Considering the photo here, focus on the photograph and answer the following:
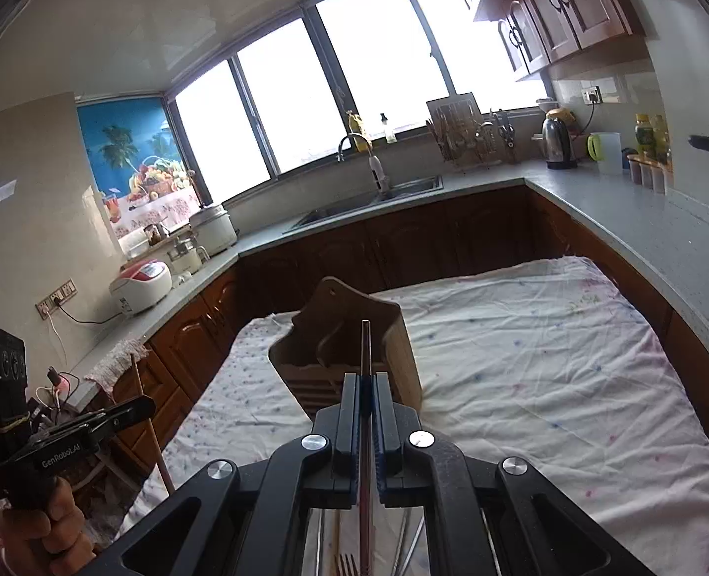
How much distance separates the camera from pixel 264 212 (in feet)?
6.899

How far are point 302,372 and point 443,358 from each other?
212 mm

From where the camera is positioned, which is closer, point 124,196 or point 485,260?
point 485,260

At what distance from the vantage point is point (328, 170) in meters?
1.839

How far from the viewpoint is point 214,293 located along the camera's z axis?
1352 millimetres

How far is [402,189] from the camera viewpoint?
5.109 ft

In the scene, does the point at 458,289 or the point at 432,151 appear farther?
the point at 432,151

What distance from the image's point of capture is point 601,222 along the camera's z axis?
1.661 ft

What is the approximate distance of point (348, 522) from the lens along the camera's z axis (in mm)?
249

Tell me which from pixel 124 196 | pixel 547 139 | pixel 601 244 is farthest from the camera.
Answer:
pixel 124 196

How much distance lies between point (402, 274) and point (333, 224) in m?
0.387

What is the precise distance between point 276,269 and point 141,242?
37.08 inches

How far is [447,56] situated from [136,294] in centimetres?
217.9

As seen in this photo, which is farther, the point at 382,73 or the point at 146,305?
the point at 382,73

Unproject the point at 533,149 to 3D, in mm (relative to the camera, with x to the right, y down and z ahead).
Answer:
(978, -779, 1351)

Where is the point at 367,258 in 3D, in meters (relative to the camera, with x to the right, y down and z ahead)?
(0.060, -0.138, 1.402)

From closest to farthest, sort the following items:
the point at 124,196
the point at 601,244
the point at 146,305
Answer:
1. the point at 601,244
2. the point at 146,305
3. the point at 124,196

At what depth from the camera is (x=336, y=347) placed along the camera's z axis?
328mm

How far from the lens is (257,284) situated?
1.611 meters

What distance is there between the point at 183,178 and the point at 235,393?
7.187 ft

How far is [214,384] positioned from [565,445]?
2.041 feet

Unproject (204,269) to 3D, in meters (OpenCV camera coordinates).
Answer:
(-0.821, -0.108, 1.527)

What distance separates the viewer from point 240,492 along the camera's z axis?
0.195ft
